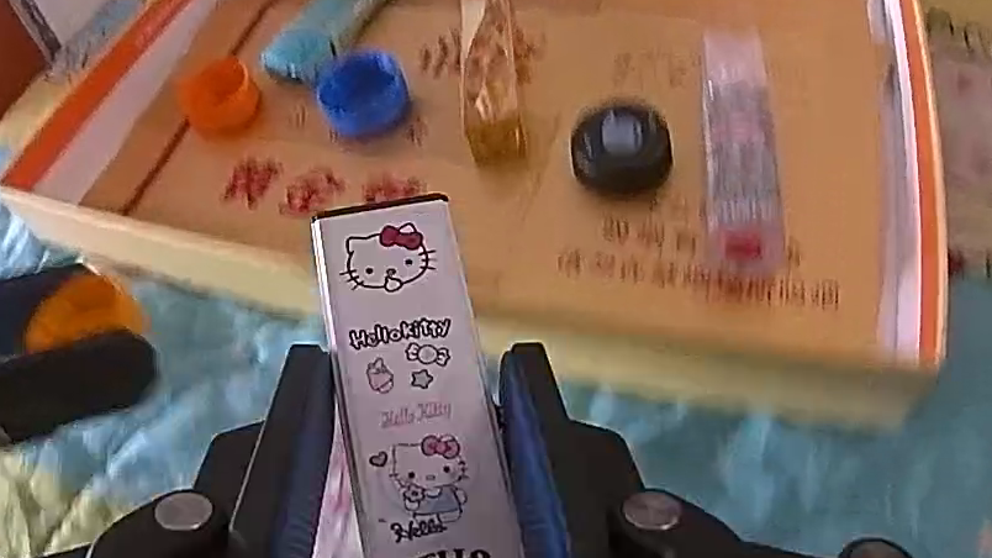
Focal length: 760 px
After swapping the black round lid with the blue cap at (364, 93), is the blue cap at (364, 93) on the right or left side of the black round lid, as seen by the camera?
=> right
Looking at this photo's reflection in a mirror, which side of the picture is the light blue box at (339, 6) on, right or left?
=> right
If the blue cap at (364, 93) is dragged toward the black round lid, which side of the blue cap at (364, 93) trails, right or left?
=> left
